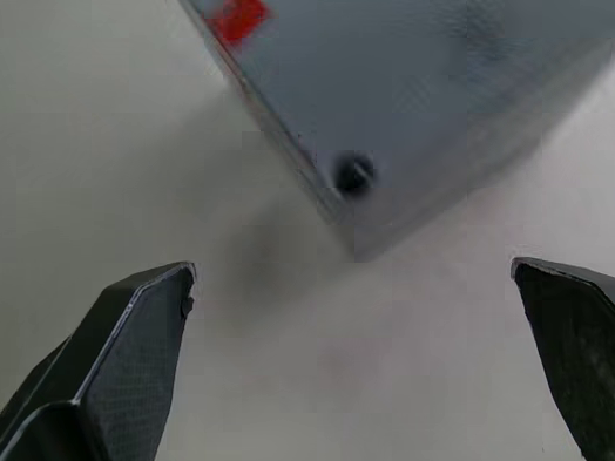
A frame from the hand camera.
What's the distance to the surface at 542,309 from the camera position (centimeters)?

I'd say 8.9 cm.

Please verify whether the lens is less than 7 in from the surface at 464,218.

yes

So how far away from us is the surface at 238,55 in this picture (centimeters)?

The camera is 8.3 cm from the surface at 238,55.

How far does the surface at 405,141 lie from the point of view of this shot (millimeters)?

Roughly 75 mm.

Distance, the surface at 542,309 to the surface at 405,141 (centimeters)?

Somewhere around 4.5 cm.

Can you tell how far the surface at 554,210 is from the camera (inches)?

Looks like 4.8 in.

